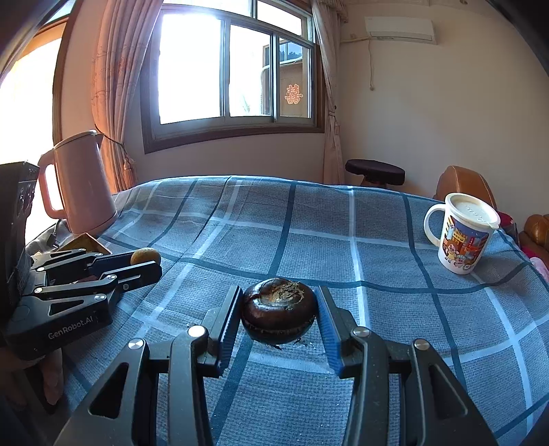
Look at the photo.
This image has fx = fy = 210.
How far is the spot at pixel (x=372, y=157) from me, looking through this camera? 2088 millimetres.
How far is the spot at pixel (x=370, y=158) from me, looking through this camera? 2112 millimetres.
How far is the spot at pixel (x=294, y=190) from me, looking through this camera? 360 millimetres.
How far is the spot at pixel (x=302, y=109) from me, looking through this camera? 1966 millimetres.
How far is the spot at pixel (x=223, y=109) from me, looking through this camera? 1256 millimetres.
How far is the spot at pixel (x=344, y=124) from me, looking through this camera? 2133 millimetres.
